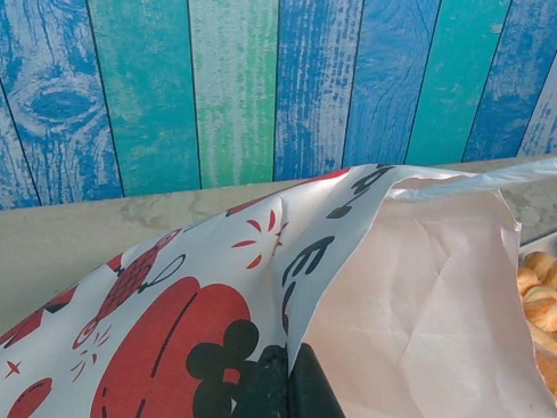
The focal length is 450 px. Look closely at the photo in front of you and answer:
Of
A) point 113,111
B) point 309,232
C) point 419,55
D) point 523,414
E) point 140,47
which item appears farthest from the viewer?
point 419,55

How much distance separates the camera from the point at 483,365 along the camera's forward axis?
166 mm

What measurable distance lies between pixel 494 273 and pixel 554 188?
1.700ft

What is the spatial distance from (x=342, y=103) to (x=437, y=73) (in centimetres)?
12.9

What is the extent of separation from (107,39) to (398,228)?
15.68 inches

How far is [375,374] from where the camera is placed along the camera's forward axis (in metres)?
0.166

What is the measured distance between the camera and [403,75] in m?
0.550

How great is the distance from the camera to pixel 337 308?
0.165 meters

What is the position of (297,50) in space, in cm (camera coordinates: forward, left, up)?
(50.1, -2.2, 17.8)

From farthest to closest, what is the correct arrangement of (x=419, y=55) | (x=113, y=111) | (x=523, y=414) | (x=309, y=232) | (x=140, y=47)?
(x=419, y=55)
(x=113, y=111)
(x=140, y=47)
(x=523, y=414)
(x=309, y=232)

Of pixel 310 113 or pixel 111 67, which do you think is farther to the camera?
pixel 310 113

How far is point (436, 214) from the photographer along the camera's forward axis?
0.161m

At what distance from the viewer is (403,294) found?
169 millimetres

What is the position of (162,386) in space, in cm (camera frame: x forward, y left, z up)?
(13.0, 3.4, -5.2)

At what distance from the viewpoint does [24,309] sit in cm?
39.6

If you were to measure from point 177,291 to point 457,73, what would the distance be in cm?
52.9

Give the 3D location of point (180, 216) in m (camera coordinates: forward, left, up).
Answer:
(0.508, 0.111, -0.009)

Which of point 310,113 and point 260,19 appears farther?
point 310,113

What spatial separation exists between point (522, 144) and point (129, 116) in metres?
0.556

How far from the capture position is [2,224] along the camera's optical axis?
1.589ft

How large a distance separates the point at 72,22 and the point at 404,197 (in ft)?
1.369

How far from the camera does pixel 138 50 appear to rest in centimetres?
46.1

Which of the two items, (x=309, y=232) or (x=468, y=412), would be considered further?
(x=468, y=412)
